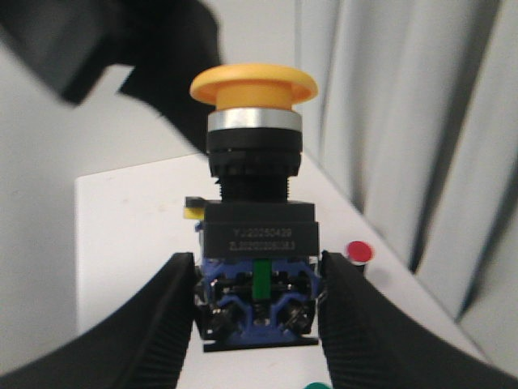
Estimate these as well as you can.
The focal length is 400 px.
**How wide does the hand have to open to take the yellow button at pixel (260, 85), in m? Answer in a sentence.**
From the image, the width of the yellow button at pixel (260, 85) is estimated at 0.011 m.

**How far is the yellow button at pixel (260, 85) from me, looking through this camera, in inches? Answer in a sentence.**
Along the camera's viewing axis, the yellow button at pixel (260, 85) is 4.3 in out.

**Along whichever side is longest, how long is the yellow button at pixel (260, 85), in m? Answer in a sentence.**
A ruler laid along the yellow button at pixel (260, 85) would read about 0.037 m.

